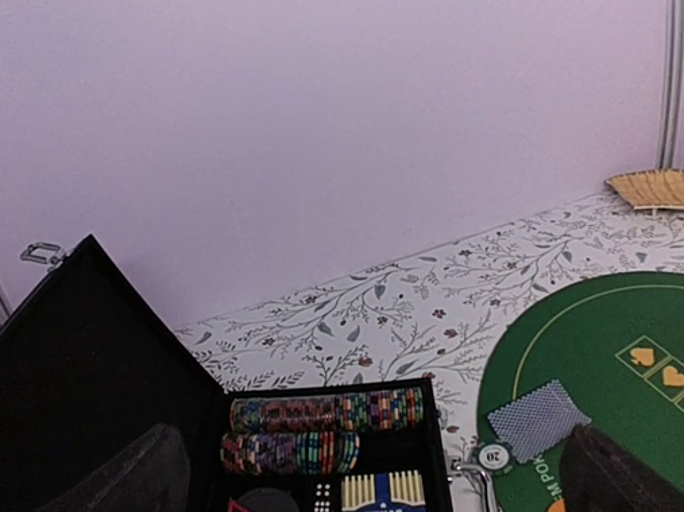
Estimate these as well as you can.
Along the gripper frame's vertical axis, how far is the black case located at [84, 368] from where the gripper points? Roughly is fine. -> Down: 132 millimetres
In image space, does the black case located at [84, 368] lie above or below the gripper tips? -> Above
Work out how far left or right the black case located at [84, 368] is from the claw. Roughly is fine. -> Left: 216 millimetres
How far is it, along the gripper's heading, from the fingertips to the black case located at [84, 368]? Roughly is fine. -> 148 millimetres
